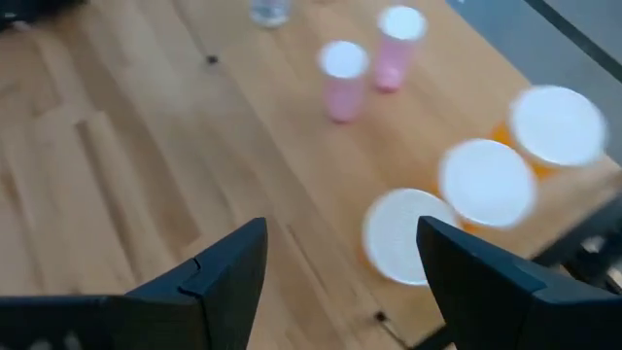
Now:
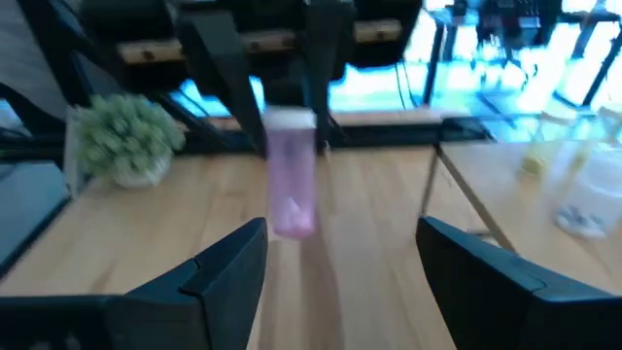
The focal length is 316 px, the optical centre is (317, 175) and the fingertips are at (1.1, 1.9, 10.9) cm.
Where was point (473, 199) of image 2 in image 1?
[181, 12]
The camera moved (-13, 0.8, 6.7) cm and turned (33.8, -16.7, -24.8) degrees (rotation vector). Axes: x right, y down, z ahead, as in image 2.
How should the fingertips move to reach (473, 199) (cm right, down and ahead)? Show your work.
Same point in image 1: (181, 12)
Lens distortion: small
With the camera's turn undone = (181, 12) rotated by (-33.8, 16.7, 24.8) degrees = (319, 194)
Parallax in x = 319 − 473 = -154 px
Pixels from centre = 319 − 317 = 2 px
Depth = (focal length × move right − pixels from centre × move ahead) / parallax = (316 × (-13) − 2 × 6.7) / (-154) = (-4108 − 13.4) / (-154) = -4121.4 / (-154) = 26.8 cm
Right of the camera = (x − centre x) × depth / focal length = (473 − 317) × 26.8 / 316 = 13.2 cm
Down from the camera = (y − centre y) × depth / focal length = (199 − 175) × 26.8 / 316 = 2.0 cm
From the fingertips = (right, down, depth) − fingertips = (13.2, 2.0, 26.8) − (1.1, 1.9, 10.9) = (12.1, 0.1, 15.9) cm
Between the fingers? no
